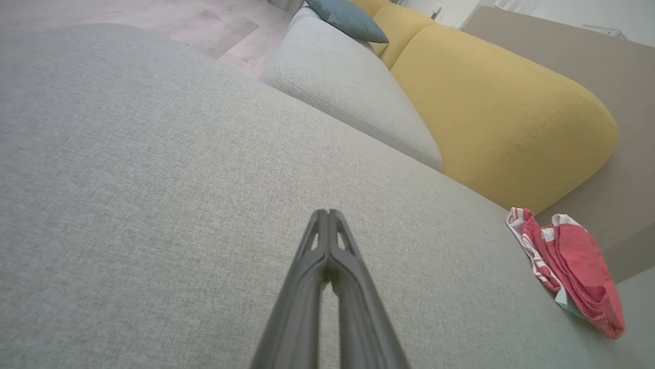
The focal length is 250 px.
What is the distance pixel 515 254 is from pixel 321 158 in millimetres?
342

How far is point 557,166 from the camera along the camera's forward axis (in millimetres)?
644

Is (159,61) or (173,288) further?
(159,61)

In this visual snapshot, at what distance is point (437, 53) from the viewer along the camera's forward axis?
112.6cm

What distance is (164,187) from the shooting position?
18.0 cm

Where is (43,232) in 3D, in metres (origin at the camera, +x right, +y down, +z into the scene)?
(-0.154, 0.026, 0.128)

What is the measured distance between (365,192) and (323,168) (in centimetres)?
5.6

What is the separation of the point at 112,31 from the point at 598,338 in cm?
81.2

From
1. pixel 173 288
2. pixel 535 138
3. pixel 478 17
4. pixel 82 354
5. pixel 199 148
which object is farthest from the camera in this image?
pixel 478 17

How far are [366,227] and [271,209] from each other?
98 millimetres

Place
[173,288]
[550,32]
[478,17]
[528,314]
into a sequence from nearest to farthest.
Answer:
[173,288], [528,314], [550,32], [478,17]

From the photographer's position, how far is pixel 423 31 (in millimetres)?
1375

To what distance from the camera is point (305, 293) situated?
65 millimetres

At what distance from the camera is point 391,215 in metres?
0.29

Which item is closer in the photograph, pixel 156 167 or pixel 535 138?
pixel 156 167

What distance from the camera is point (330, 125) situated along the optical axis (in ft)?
1.31

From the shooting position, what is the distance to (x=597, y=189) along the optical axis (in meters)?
0.67

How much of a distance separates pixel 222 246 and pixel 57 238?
0.287 ft

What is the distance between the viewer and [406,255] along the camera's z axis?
25.2cm

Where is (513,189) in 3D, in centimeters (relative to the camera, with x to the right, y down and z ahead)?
(51.7, 1.3, 69.4)

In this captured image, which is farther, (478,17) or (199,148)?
(478,17)

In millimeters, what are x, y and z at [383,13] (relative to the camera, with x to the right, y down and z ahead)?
(478, -1463, 2189)

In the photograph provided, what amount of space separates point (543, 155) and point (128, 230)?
0.83 m
